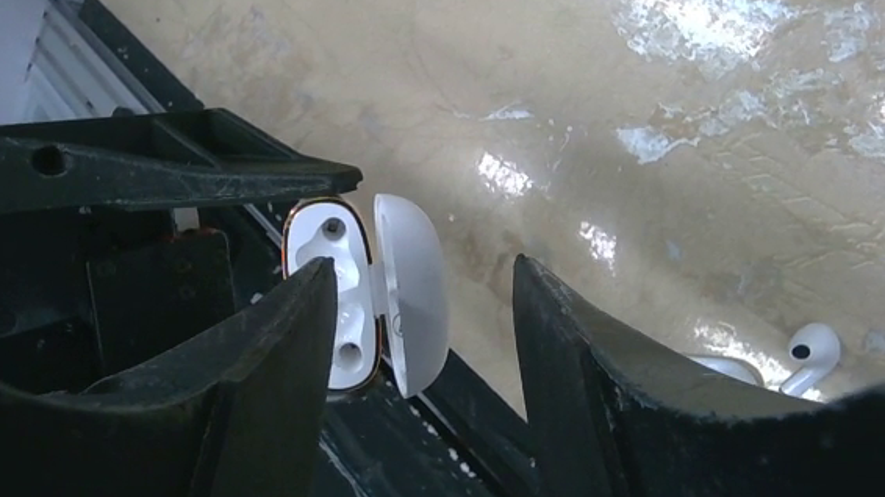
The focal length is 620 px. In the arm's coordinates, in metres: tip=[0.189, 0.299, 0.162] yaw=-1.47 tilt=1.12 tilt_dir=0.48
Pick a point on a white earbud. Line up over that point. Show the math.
White earbud: pixel (813, 346)
Spot straight below the gripper: (425, 269)
Error right in the picture ≈ 0.068 m
Error up in the picture ≈ -0.028 m
Picture right, in the arm's axes = (cos(yaw), sin(yaw)) = (cos(-1.47), sin(-1.47)) = (0.101, -0.995)
Picture up, in the arm's axes = (-sin(yaw), cos(yaw)) = (0.995, 0.101)
Move = error right * picture right + error up * picture up = 0.068 * (0.101, -0.995) + (-0.028) * (0.995, 0.101) = (-0.021, -0.070) m
New position = tip + move = (0.189, 0.299) + (-0.021, -0.070) = (0.168, 0.229) m
Distance to move = sqrt((-0.021)^2 + (-0.070)^2) = 0.073 m
Lined up already (within 0.02 m)? 0.073 >= 0.02, so no
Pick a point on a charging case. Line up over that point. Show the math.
Charging case: pixel (396, 294)
Spot straight below the gripper: (425, 269)
Error right in the picture ≈ -0.006 m
Error up in the picture ≈ -0.005 m
Picture right, in the arm's axes = (cos(yaw), sin(yaw)) = (cos(-1.47), sin(-1.47)) = (0.101, -0.995)
Picture up, in the arm's axes = (-sin(yaw), cos(yaw)) = (0.995, 0.101)
Move = error right * picture right + error up * picture up = -0.006 * (0.101, -0.995) + (-0.005) * (0.995, 0.101) = (-0.006, 0.005) m
New position = tip + move = (0.189, 0.299) + (-0.006, 0.005) = (0.183, 0.304) m
Distance to move = sqrt((-0.006)^2 + 0.005^2) = 0.008 m
Lined up already (within 0.02 m)? 0.008 < 0.02, so yes
